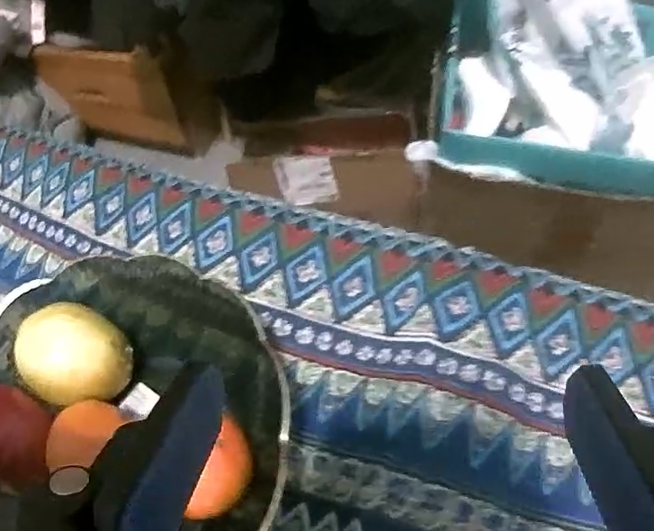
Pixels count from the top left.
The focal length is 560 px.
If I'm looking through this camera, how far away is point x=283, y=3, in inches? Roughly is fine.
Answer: I'd estimate 23 inches.
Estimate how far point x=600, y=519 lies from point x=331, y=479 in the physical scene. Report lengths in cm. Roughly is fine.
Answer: Estimated: 16 centimeters.
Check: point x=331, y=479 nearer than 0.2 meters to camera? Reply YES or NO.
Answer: NO
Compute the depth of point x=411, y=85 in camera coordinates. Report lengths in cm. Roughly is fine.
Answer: About 81 centimeters from the camera.
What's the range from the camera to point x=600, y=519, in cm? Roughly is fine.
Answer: Estimated at 26 centimeters.
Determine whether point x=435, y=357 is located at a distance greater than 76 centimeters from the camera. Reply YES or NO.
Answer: NO
